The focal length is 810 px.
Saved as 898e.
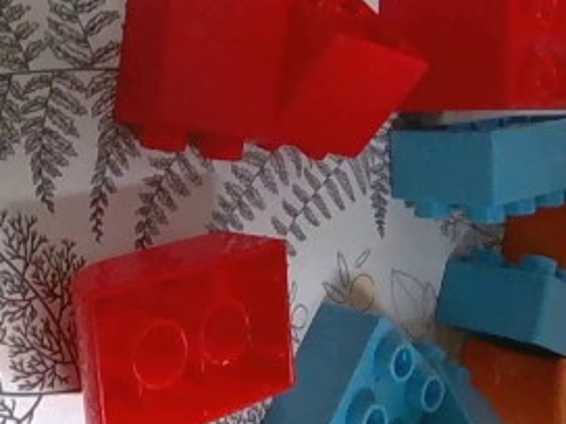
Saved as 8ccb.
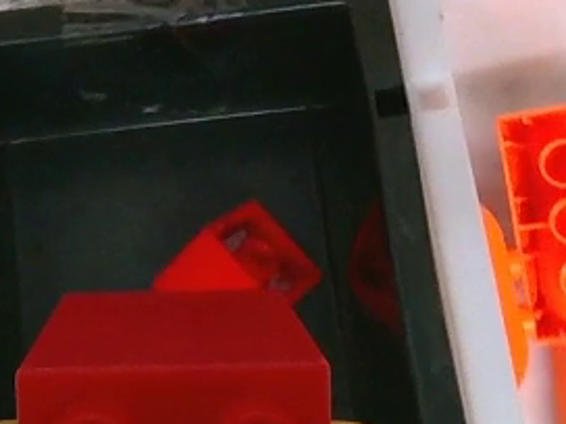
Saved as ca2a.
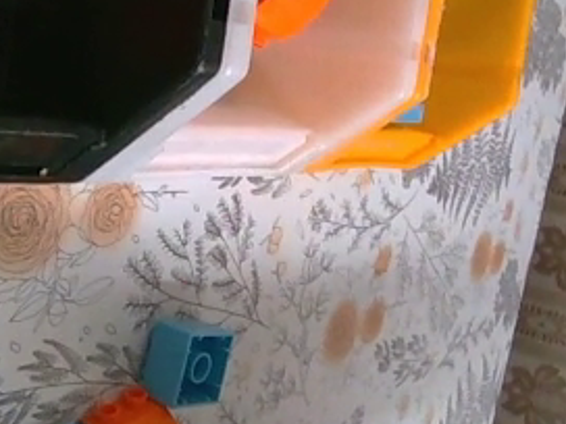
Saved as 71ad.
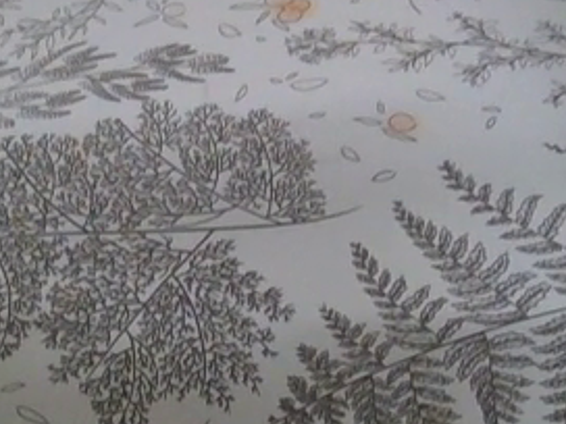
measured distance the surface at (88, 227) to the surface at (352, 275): 7.3 centimetres
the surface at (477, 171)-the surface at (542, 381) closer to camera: the surface at (542, 381)
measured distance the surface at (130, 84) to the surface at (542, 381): 14.9 centimetres
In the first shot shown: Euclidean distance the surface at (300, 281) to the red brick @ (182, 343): 5.9 centimetres
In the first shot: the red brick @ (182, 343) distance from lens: 15.3 centimetres
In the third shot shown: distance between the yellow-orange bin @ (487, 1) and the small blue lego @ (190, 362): 22.5 centimetres
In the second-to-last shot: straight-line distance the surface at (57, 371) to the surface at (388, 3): 18.5 centimetres
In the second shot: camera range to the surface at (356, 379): 24.3 centimetres
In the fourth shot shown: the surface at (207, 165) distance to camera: 23.5 centimetres
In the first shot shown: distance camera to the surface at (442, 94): 21.0 centimetres
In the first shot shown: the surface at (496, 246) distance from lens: 27.2 centimetres
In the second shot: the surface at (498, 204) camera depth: 26.4 centimetres
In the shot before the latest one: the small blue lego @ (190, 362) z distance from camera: 33.3 centimetres
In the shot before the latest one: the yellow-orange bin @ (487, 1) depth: 40.6 centimetres
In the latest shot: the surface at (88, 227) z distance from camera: 22.3 centimetres
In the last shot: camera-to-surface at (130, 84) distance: 26.0 centimetres
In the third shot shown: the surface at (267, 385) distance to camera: 43.0 centimetres
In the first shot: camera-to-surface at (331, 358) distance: 20.1 centimetres
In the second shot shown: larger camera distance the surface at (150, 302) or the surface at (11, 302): the surface at (11, 302)
